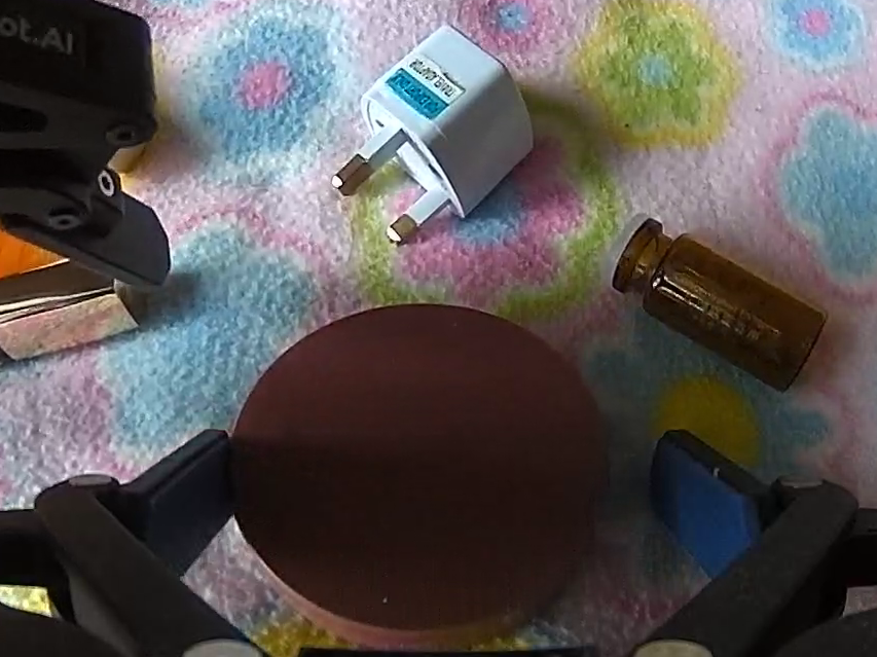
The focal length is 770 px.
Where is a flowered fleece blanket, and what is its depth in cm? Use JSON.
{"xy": [811, 2], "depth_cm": 21.8}
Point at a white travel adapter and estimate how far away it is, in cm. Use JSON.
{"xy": [445, 109], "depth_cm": 17.3}
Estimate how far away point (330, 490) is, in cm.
12.3
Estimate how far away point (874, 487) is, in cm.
14.7
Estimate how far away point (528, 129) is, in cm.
19.4
